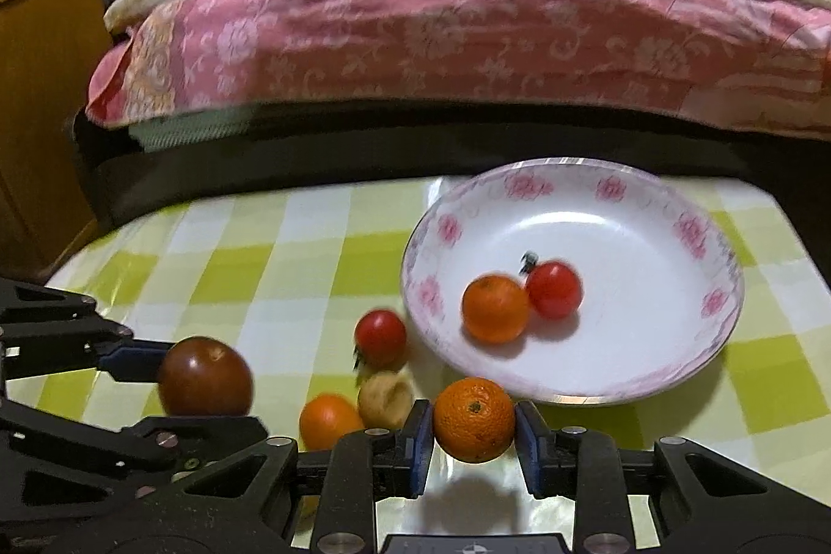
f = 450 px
In the photo, the tan fruit @ [385, 399] appears, relative to the white floral plate @ [707, 298], more to the left.
The vertical direction in the picture that takes the green-and-white checked cloth @ [230, 275] to the tan fruit @ [385, 399] is down.
Measured against the tan fruit @ [385, 399], the green-and-white checked cloth @ [230, 275] falls to the left in the image.
The way the tan fruit @ [385, 399] must go, vertically in the frame, to land at the white floral plate @ [707, 298] is up.
For horizontal centring in the image, the red tomato @ [553, 289] has to move to the left.
Along the image's vertical axis, the tan fruit @ [385, 399] is displaced from the red tomato @ [553, 289] in this direction: down.
